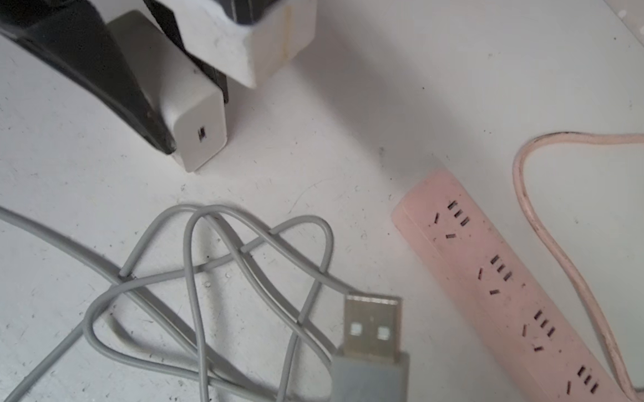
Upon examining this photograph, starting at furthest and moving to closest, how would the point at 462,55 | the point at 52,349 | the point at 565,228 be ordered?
the point at 462,55, the point at 565,228, the point at 52,349

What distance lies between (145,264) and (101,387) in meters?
0.06

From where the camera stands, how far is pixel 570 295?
10.02 inches

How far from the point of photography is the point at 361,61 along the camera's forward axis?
0.29 metres

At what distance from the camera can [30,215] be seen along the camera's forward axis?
0.710 ft

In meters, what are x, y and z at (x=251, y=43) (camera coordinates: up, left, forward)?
(0.035, 0.016, 0.098)

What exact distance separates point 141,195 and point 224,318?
3.24 inches

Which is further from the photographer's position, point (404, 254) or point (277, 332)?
point (404, 254)

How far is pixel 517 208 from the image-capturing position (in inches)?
10.73

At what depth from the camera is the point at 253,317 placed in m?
0.22

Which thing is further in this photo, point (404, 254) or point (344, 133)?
point (344, 133)

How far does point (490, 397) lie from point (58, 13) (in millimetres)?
275

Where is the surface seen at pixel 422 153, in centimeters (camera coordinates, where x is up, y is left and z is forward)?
(3.2, -7.6, 27.4)

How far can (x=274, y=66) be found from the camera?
0.11 metres

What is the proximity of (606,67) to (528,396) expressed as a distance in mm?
303

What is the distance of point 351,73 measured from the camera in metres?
0.28

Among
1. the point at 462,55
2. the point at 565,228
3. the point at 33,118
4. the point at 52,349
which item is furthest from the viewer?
the point at 462,55

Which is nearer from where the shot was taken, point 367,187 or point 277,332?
point 277,332

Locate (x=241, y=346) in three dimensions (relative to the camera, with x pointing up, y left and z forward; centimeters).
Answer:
(-7.7, 4.5, 21.1)

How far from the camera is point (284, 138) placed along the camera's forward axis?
0.845 ft

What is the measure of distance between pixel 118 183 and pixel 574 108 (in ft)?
1.18

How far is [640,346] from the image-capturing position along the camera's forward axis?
25.2 cm

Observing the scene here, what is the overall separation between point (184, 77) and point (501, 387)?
251mm
